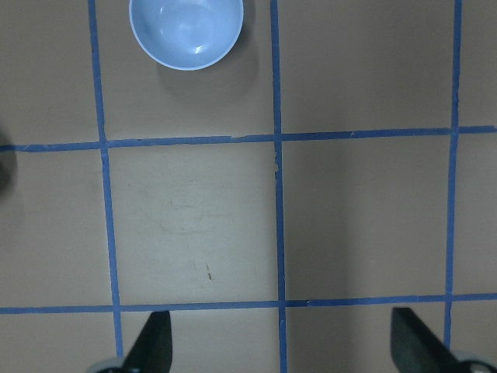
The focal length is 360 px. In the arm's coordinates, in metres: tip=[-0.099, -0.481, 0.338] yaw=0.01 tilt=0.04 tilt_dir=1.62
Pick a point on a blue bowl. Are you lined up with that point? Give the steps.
Blue bowl: pixel (185, 34)
Where the gripper would land: (261, 209)
Error right in the picture ~ -0.097 m
Error up in the picture ~ 0.239 m
Picture right, in the arm's axes = (cos(yaw), sin(yaw)) = (cos(0.01), sin(0.01)) = (1.000, 0.010)
Picture up, in the arm's axes = (-sin(yaw), cos(yaw)) = (-0.010, 1.000)
Move = error right * picture right + error up * picture up = -0.097 * (1.000, 0.010) + 0.239 * (-0.010, 1.000) = (-0.099, 0.238) m
Goal = tip + move = (-0.099, -0.481) + (-0.099, 0.238) = (-0.198, -0.243) m
Distance to move = sqrt((-0.099)**2 + 0.238**2) = 0.258 m
Lined up (within 0.02 m)? 0.258 >= 0.02, so no
